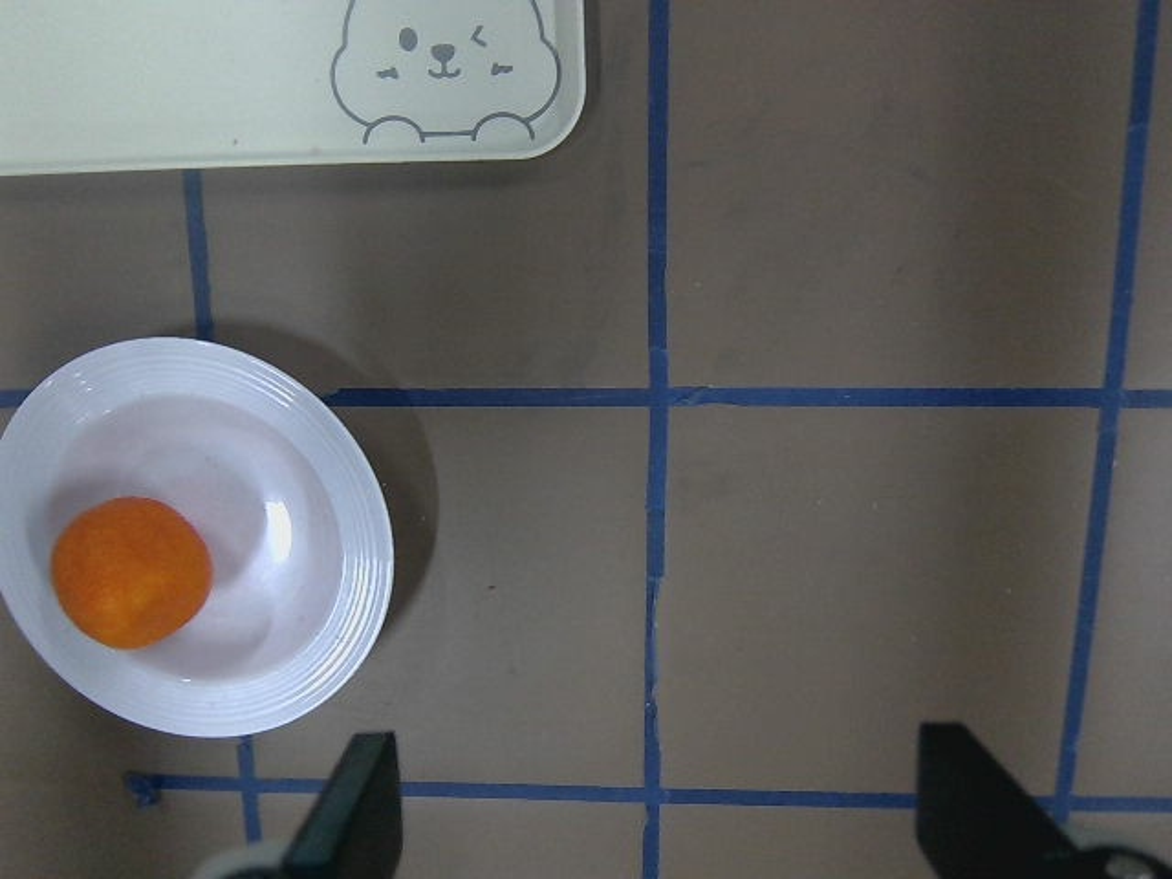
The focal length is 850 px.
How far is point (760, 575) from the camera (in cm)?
47.2
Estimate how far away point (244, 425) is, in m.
0.452
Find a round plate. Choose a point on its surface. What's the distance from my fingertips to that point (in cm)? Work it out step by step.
Where the fingertips would meet: at (654, 751), depth ≈ 16.0 cm
Round plate: at (193, 425), depth ≈ 45.8 cm
Forward = object depth − fingertip depth = 45.8 − 16.0 = 29.8 cm
Right of the fingertips ≈ -22.9 cm
Down from the fingertips ≈ -6.4 cm
Straight-line distance = √(forward² + right² + down²) = √(29.8² + (-22.9)² + (-6.4)²) = 38.1 cm
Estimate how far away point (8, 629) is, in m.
0.504
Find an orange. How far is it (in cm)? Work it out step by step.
Pixel: (132, 563)
Edges: (76, 518), (183, 624)
Apparent span = √((183 − 76)² + (624 − 518)²) = 151 px
Actual span ≈ 7.8 cm
Depth = focal length × actual span ÷ apparent span = 850 × 7.8 ÷ 151 = 43.9 cm
